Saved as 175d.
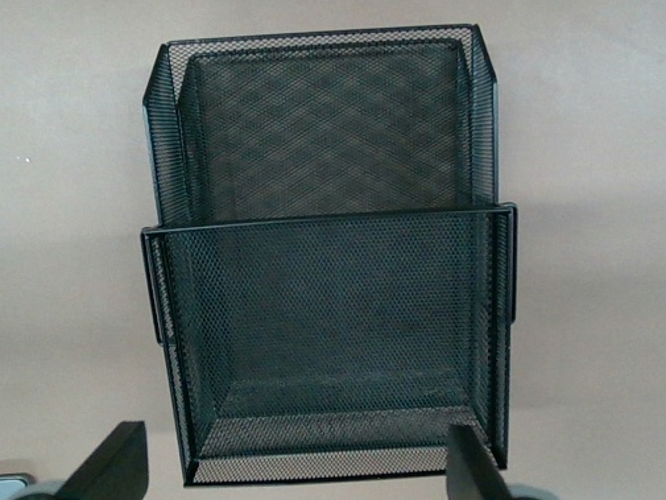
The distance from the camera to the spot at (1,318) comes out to 51.7 cm.
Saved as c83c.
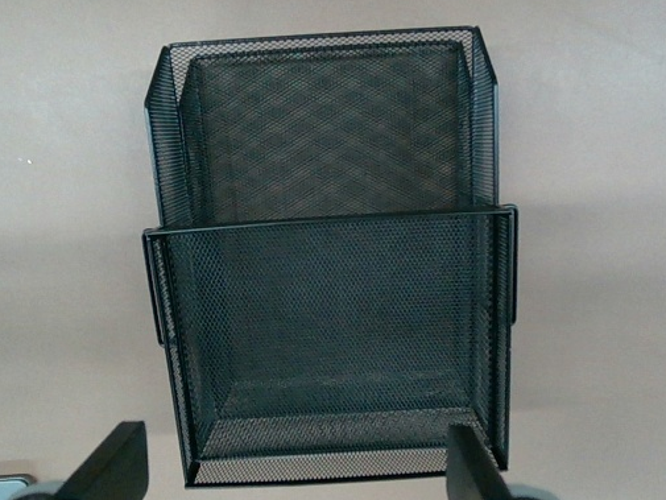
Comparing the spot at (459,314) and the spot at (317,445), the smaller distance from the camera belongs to the spot at (317,445).
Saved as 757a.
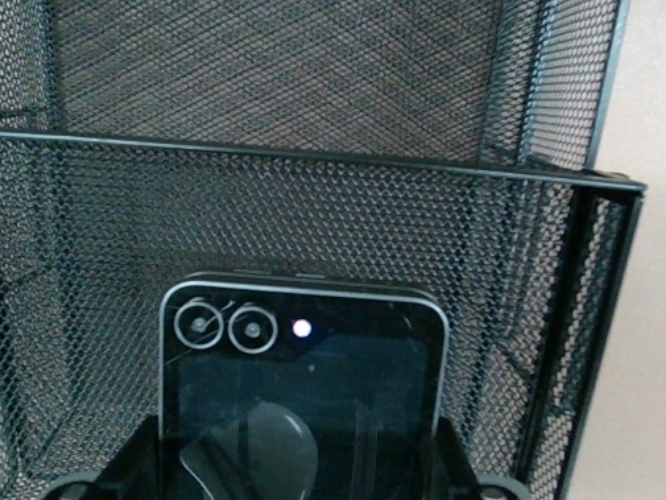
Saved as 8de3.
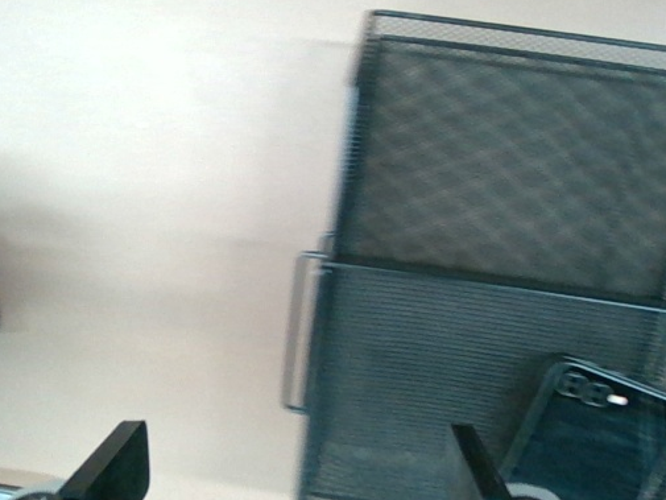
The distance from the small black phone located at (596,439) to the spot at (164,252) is 32.3 cm.
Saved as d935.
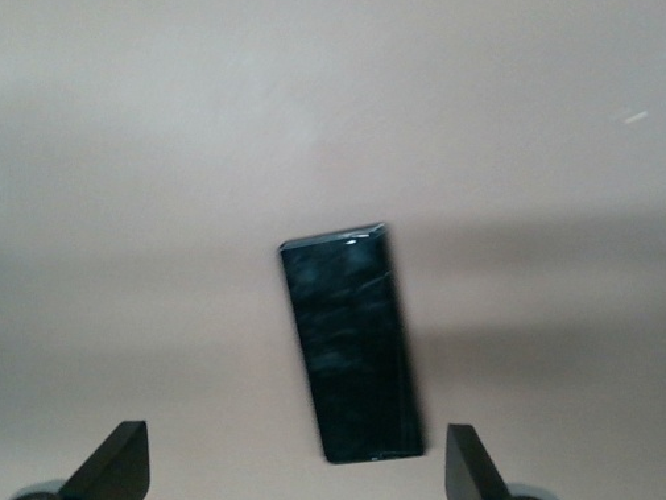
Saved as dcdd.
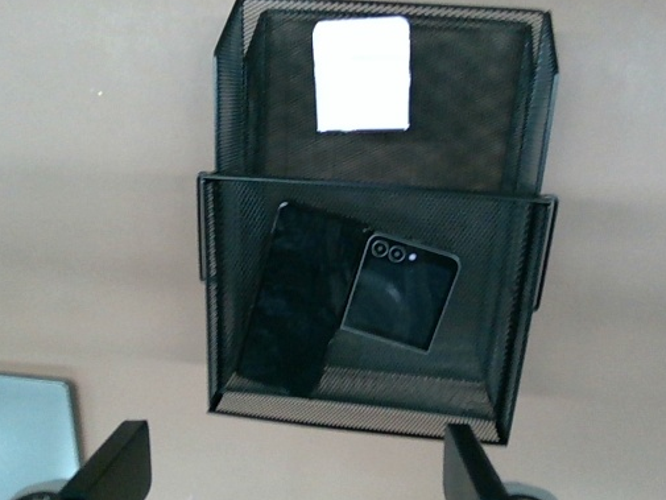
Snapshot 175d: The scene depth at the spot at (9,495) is 55.0 cm.
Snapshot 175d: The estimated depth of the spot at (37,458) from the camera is 55.1 cm.
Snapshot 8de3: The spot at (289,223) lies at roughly 39.4 cm from the camera.
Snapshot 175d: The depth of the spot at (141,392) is 53.4 cm.
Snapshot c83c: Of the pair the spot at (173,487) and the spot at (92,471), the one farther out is the spot at (173,487).
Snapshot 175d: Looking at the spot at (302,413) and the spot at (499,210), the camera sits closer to the spot at (499,210).
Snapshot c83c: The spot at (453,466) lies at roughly 14.0 cm from the camera.
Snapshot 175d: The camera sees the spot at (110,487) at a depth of 12.4 cm.
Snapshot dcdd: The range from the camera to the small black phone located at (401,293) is 39.0 cm.
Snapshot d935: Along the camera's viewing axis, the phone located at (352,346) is 34.1 cm out.
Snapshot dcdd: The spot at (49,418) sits 62.3 cm from the camera.
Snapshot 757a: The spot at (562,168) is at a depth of 18.5 cm.
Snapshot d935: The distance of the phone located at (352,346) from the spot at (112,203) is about 19.4 cm.
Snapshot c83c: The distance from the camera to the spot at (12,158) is 48.4 cm.
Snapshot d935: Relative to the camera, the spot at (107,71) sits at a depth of 34.2 cm.
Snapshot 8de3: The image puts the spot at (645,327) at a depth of 37.9 cm.
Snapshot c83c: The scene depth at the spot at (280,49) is 45.2 cm.
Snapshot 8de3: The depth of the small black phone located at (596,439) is 25.9 cm.
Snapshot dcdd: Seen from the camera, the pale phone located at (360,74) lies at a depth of 39.9 cm.
